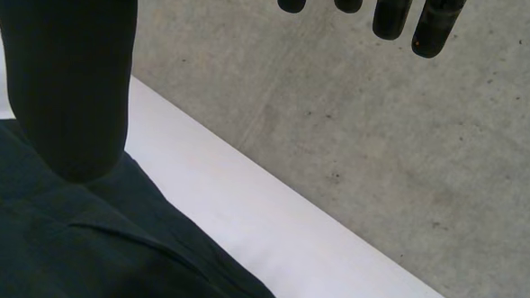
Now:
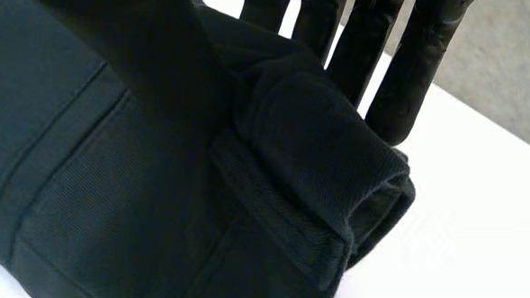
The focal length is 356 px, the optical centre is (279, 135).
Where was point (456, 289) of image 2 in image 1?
out of view
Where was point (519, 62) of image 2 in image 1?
[402, 208]
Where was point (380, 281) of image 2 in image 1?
out of view
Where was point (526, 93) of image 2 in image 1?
[410, 233]
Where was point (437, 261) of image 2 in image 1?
out of view
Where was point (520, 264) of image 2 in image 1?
out of view
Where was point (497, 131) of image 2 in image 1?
[390, 266]
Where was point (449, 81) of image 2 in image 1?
[350, 220]
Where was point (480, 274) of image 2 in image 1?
out of view
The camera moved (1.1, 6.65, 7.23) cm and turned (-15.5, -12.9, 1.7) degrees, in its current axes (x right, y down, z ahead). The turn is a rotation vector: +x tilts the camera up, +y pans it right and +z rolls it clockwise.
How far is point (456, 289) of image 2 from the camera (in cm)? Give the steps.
Same point in image 1: out of view, so can't triangulate
Depth: about 37.5 cm
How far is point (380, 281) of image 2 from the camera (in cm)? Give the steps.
Same point in image 1: out of view, so can't triangulate
Depth: about 36.7 cm
